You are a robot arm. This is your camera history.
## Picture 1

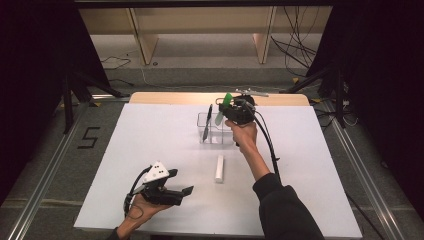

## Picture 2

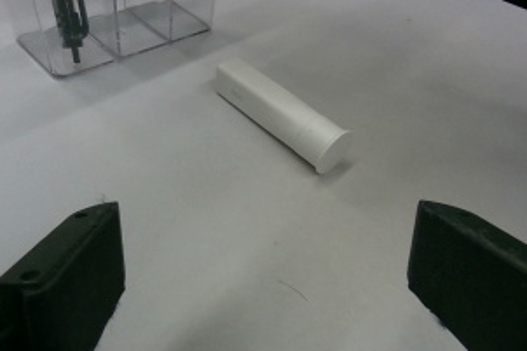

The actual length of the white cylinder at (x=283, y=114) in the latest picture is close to 0.094 m.
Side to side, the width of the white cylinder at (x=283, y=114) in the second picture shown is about 0.025 m.
